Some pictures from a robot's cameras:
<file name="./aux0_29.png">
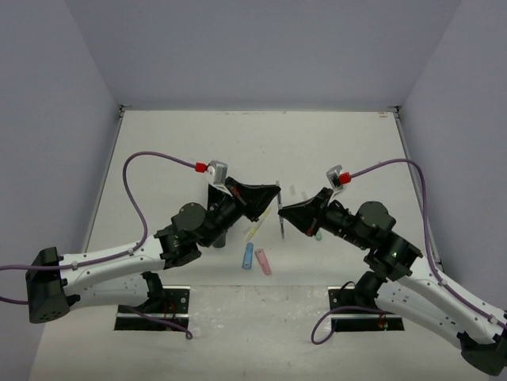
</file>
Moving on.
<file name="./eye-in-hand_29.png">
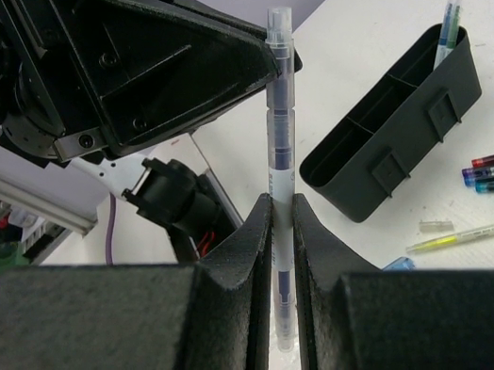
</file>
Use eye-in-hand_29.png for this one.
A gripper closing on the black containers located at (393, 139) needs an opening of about 105 millimetres.
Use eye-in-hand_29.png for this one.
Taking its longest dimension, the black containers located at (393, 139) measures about 227 millimetres.
